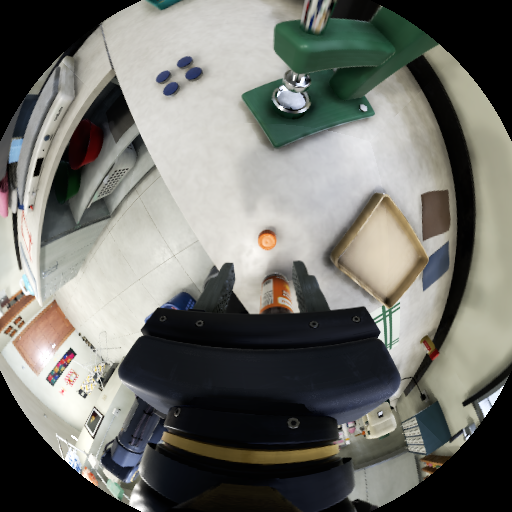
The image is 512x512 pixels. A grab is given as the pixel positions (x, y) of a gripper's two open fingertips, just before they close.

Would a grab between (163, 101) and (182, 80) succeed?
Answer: Yes

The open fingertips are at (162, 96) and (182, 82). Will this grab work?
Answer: Yes

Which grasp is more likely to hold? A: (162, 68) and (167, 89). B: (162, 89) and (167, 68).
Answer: B

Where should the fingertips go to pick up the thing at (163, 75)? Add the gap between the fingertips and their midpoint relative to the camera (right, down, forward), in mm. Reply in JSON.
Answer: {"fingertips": [[151, 84], [178, 73]], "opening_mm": 57, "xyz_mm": [-159, -309, 143]}

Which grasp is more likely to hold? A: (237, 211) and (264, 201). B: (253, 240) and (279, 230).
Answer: B

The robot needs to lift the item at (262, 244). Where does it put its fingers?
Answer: [[252, 238], [283, 238]]

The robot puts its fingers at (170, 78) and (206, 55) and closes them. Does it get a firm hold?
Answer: No

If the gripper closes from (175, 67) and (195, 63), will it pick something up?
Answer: Yes

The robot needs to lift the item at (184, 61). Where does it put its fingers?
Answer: [[182, 74], [188, 54]]

